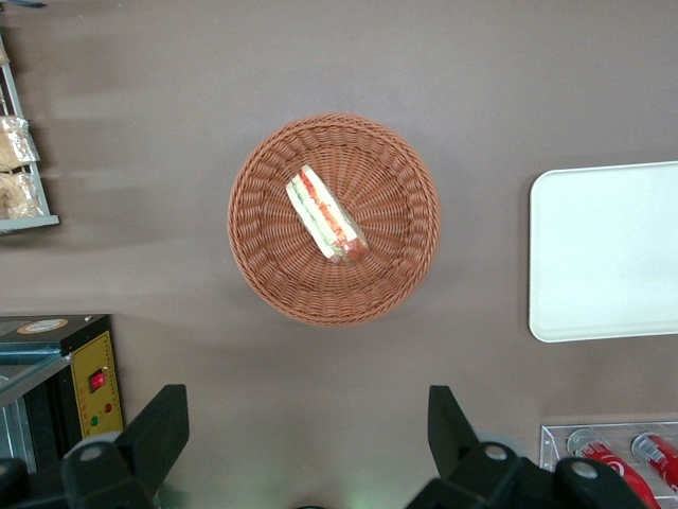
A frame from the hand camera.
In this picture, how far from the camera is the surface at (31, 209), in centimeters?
About 58.8 cm
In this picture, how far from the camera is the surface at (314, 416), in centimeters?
About 68.3 cm
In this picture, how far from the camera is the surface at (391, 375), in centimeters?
About 66.8 cm
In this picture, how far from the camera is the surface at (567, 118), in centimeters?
About 59.2 cm
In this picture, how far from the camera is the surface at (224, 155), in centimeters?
About 60.7 cm
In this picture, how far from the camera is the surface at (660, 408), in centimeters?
About 67.4 cm
